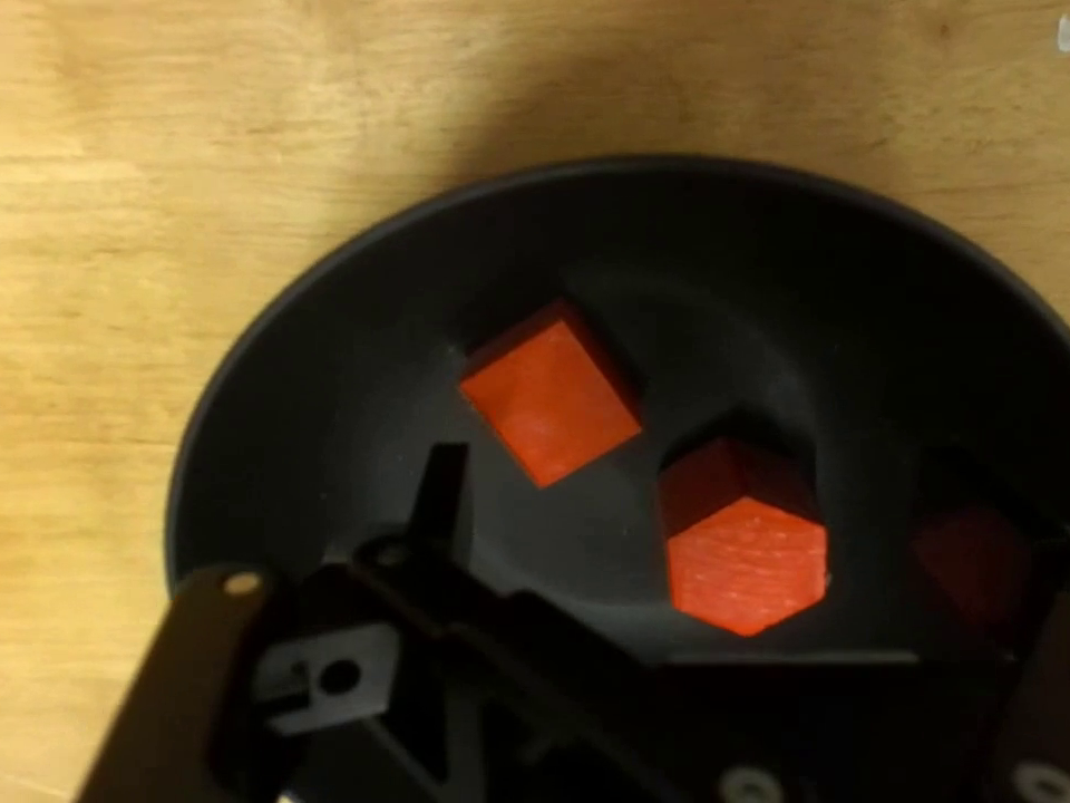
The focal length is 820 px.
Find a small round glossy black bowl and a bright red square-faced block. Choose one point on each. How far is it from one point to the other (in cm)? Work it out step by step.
Small round glossy black bowl: pixel (795, 310), depth ≈ 17.7 cm
Bright red square-faced block: pixel (542, 386), depth ≈ 17.7 cm
Offset across the image ≈ 5.7 cm
Depth offset = 17.7 - 17.7 = 0.0 cm
Total distance = √(offset across the image² + depth offset²) = √(5.7² + 0.0²) = 5.7 cm
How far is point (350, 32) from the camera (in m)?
0.17
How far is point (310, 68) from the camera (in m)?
0.17
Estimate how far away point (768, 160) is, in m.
0.17
